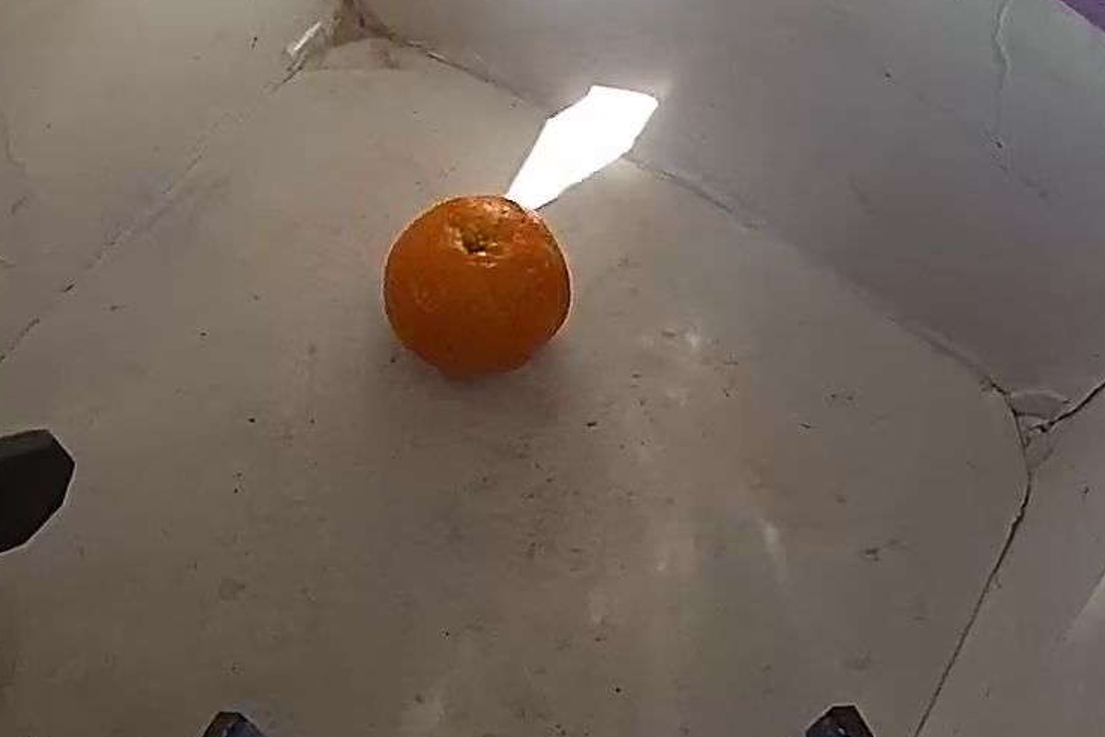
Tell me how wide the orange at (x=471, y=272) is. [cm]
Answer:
4.1 centimetres
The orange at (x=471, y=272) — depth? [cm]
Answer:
19.7 centimetres
